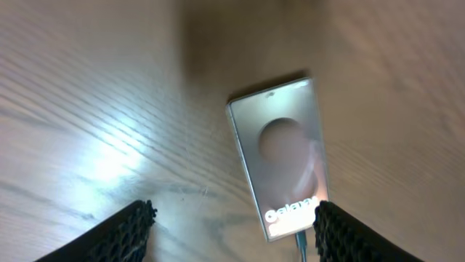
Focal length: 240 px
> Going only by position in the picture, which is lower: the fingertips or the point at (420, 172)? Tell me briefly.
In the picture, the fingertips appear lower than the point at (420, 172).
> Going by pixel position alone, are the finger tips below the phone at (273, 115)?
Yes.
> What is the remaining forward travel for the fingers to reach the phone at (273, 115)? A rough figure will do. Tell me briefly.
The approach depth from the fingertips to the phone at (273, 115) is about 5 in.
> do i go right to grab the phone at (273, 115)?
yes
